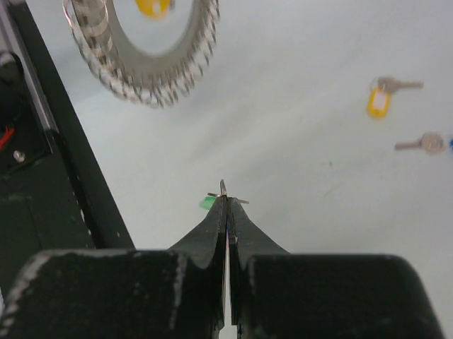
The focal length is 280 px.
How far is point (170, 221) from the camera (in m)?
0.329
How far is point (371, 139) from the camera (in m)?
0.331
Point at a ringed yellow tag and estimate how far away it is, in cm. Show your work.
Position in the image: (379, 99)
Edge pixels: (369, 101), (389, 105)
Size in pixels = sqrt((389 - 369)^2 + (105 - 101)^2) = 20 px
Physical size ≈ 2.4 cm
Depth = focal length * physical size / size in pixels = 280 * 2.4 / 20 = 33.6 cm
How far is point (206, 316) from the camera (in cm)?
6.0
